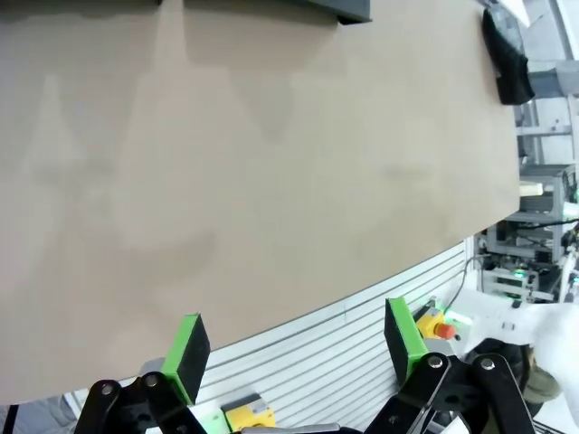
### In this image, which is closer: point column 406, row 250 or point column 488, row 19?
point column 406, row 250

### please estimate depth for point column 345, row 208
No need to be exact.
43 centimeters

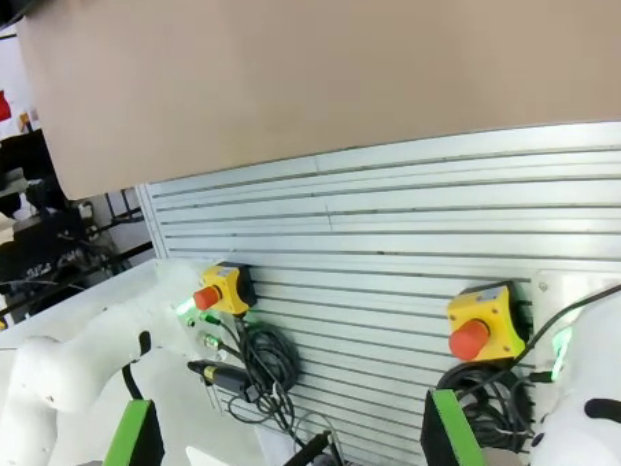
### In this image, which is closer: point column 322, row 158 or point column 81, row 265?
point column 322, row 158

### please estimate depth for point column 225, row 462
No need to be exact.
107 centimeters

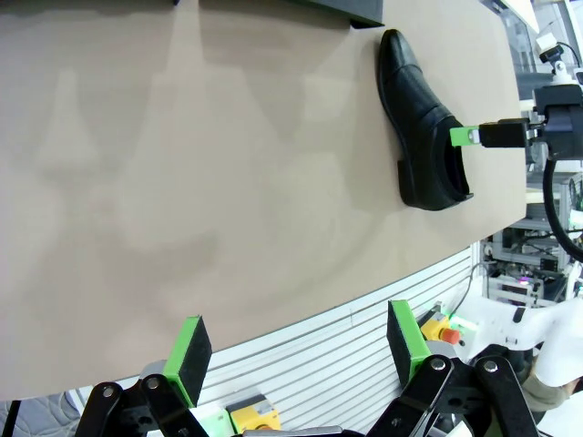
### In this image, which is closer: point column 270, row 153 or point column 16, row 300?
point column 16, row 300

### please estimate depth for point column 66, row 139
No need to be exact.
25 centimeters

